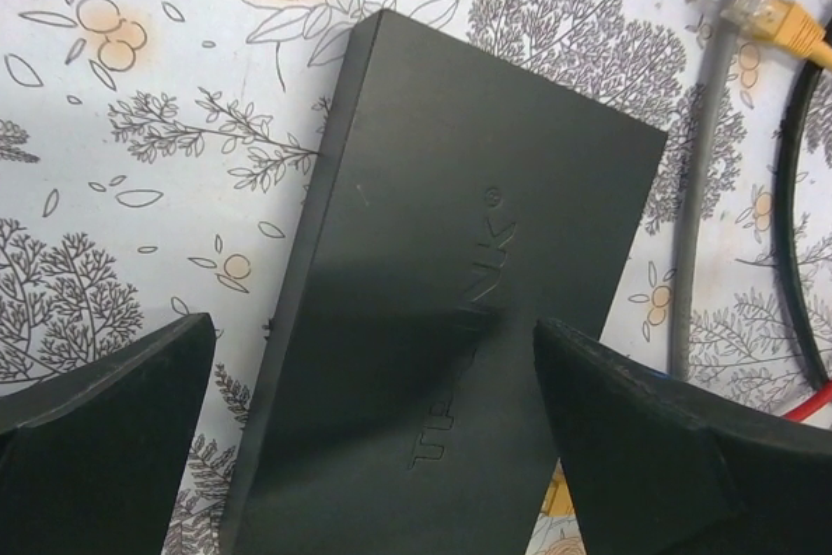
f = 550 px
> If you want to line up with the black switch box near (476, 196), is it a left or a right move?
right
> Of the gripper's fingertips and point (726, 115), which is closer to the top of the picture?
point (726, 115)
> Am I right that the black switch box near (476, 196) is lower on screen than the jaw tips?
no
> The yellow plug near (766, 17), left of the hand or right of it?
right
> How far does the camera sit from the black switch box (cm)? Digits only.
15.1
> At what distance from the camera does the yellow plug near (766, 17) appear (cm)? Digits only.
19.0
